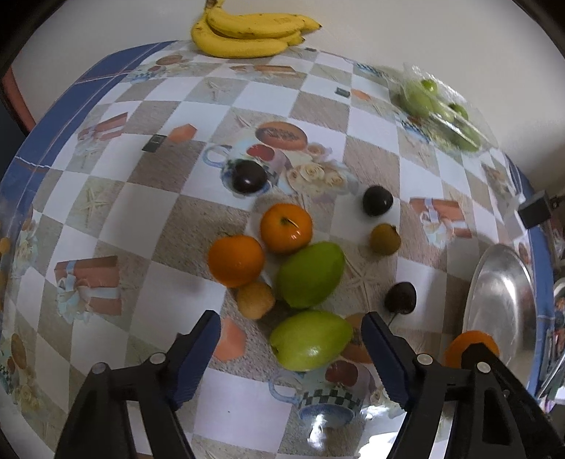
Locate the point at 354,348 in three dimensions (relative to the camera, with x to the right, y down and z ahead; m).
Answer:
(0.055, 0.089, 0.146)

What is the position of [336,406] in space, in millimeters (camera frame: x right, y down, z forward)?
(40, 130, 125)

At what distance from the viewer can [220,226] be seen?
0.172 metres

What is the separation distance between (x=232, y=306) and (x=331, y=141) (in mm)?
184

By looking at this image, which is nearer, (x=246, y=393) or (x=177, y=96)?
(x=246, y=393)

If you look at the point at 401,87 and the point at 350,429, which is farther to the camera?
the point at 401,87

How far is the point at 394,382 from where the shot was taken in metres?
0.062

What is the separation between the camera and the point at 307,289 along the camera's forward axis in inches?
5.15

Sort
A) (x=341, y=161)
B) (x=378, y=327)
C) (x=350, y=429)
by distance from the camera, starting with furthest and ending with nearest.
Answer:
(x=341, y=161) > (x=350, y=429) > (x=378, y=327)

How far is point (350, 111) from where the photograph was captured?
0.806 feet

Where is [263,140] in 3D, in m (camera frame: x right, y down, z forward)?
(-0.019, -0.088, 0.210)

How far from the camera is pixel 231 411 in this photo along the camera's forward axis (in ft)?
0.385

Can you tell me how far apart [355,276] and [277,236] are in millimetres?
72

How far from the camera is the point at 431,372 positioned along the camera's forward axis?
55mm

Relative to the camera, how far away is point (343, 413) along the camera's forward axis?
0.123 m

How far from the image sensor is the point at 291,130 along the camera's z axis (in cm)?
22.0

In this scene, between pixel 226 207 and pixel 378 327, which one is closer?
pixel 378 327

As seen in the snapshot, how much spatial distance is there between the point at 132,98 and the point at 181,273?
27.6 centimetres

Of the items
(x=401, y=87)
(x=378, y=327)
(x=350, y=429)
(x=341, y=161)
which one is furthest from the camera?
(x=401, y=87)

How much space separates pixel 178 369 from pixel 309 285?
89mm

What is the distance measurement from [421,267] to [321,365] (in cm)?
13.3

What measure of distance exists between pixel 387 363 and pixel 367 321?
0.097 ft

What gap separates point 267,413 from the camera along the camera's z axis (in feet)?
0.393
